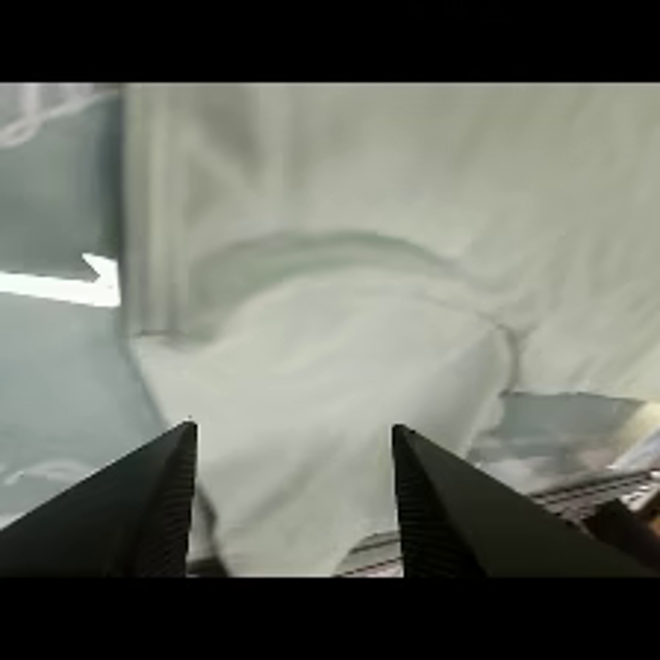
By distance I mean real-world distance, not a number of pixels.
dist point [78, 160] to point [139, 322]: 5.3 centimeters
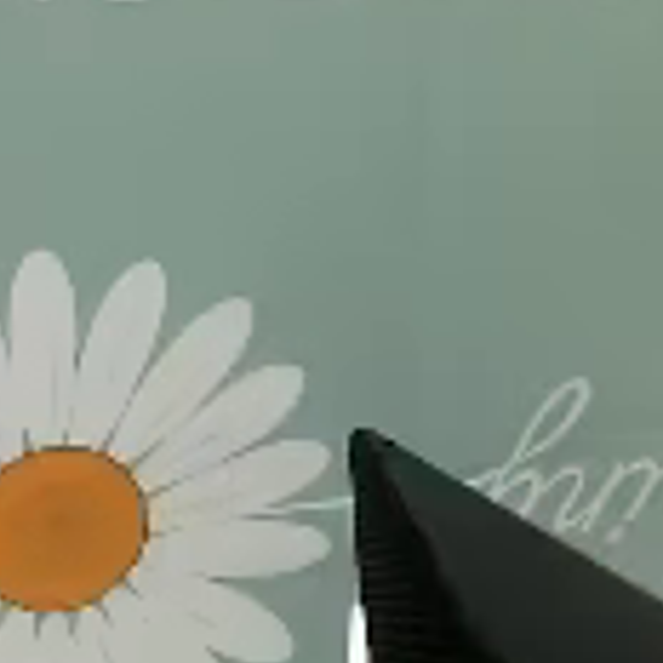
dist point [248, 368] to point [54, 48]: 7.8 centimeters
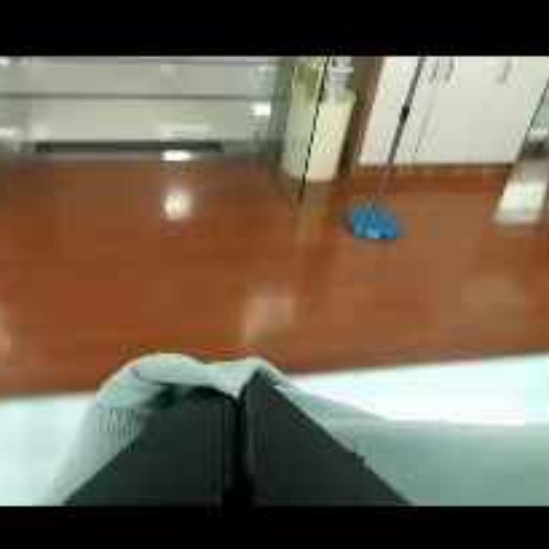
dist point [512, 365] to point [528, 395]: 6.5 centimeters
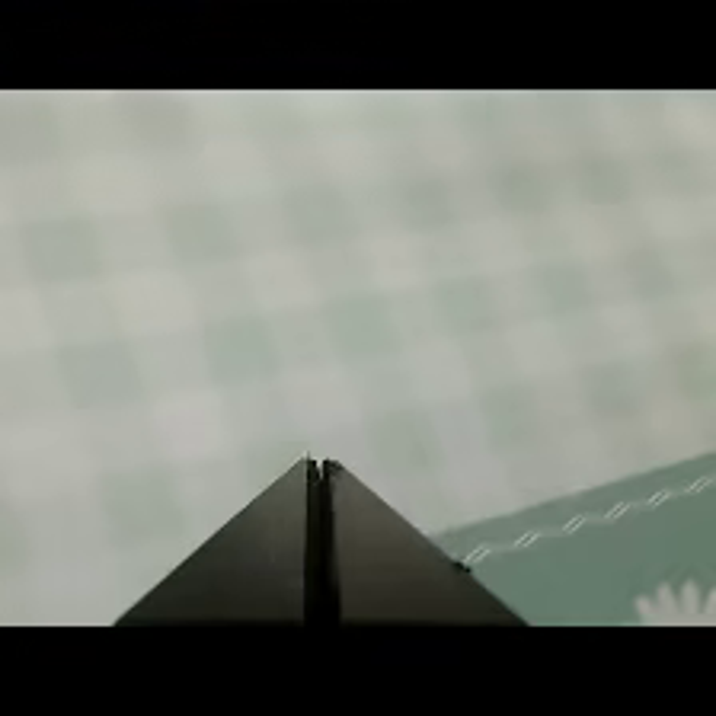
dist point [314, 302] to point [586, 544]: 22.5 centimeters
